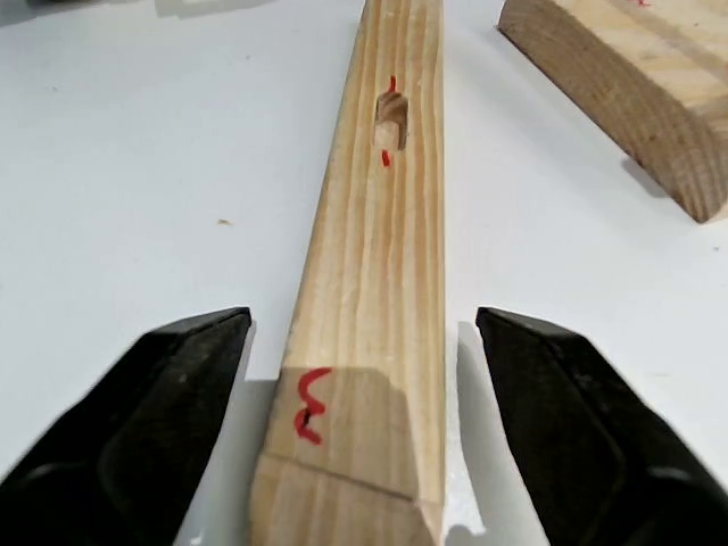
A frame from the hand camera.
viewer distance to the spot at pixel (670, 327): 10.3 centimetres
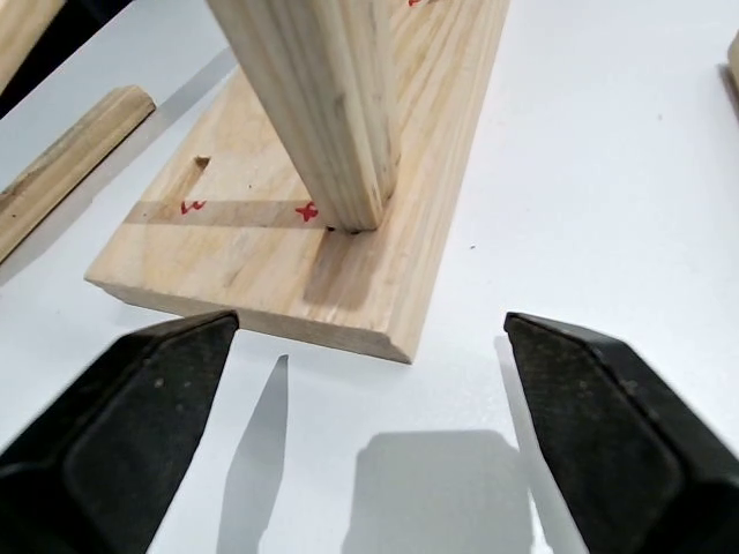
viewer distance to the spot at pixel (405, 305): 10.3 centimetres
